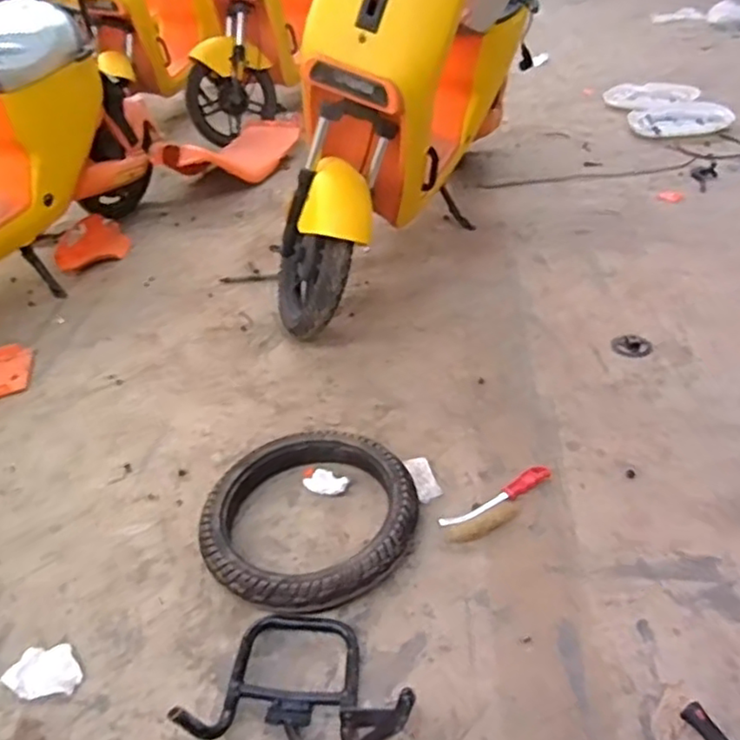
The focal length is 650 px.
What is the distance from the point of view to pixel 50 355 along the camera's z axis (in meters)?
1.561

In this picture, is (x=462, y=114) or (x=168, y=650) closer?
(x=168, y=650)

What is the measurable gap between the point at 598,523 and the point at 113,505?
850 millimetres

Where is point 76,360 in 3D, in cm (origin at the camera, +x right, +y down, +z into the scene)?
(-68.7, -2.1, 151.8)

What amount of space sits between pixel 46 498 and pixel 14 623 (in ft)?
0.821

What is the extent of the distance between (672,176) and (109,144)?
173.1 centimetres

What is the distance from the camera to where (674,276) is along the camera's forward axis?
1617 mm

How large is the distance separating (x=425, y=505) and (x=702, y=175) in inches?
60.47

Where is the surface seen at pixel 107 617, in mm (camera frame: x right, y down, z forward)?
(-406, 383, 1000)

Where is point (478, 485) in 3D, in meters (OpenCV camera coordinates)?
(0.191, 0.203, 1.144)

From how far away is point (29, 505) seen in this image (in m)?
1.189

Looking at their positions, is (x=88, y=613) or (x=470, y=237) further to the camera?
(x=470, y=237)

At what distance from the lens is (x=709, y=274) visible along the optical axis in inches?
62.68

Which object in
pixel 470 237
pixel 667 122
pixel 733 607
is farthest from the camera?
pixel 667 122

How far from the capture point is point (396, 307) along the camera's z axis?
1.583 m

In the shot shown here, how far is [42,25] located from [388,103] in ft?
3.219

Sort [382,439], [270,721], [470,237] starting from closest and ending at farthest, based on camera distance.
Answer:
1. [270,721]
2. [382,439]
3. [470,237]

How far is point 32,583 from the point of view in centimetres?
106.8

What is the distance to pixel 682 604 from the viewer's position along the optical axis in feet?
3.089

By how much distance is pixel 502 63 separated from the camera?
1.874 meters

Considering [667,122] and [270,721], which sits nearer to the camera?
[270,721]

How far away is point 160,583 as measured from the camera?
104.8cm

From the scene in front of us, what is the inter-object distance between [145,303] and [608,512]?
48.83 inches
